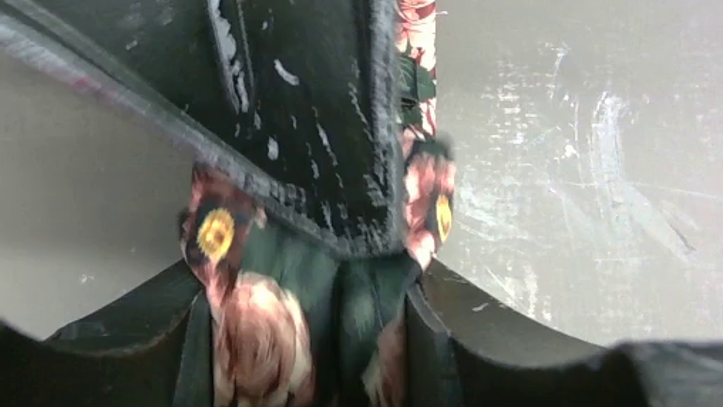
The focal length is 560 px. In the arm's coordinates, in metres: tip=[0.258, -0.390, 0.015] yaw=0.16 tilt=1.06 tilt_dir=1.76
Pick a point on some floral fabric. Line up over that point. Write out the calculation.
Floral fabric: pixel (308, 325)
Going straight down, the gripper lands at: (311, 227)
Gap right in the picture ~ 0.003 m
Gap up in the picture ~ -0.020 m
Picture right, in the arm's axes = (cos(yaw), sin(yaw)) = (cos(0.16), sin(0.16)) = (0.987, 0.159)
Picture up, in the arm's axes = (-sin(yaw), cos(yaw)) = (-0.159, 0.987)
Move = gap right * picture right + gap up * picture up = 0.003 * (0.987, 0.159) + (-0.020) * (-0.159, 0.987) = (0.006, -0.019) m
Goal = tip + move = (0.258, -0.390) + (0.006, -0.019) = (0.264, -0.409) m
Length of the move = sqrt(0.006**2 + (-0.019)**2) = 0.01992 m
Lined up before the move (within 0.02 m)? 0.01992 < 0.02, so yes
